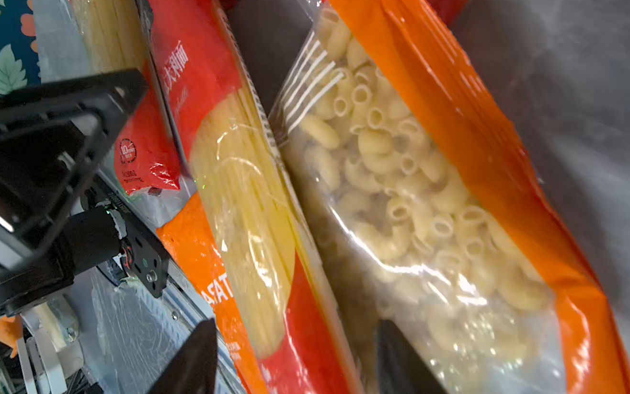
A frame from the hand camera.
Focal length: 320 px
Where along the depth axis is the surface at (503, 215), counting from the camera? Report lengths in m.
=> 0.124
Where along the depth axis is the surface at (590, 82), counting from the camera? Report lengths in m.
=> 0.126
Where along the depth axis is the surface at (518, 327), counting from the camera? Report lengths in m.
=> 0.136
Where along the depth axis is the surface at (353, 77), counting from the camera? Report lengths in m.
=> 0.134
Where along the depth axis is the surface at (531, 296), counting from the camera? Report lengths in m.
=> 0.129
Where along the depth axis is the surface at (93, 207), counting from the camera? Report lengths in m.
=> 0.403
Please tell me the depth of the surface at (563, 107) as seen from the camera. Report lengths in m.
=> 0.133
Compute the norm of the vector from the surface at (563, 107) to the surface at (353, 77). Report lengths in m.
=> 0.083
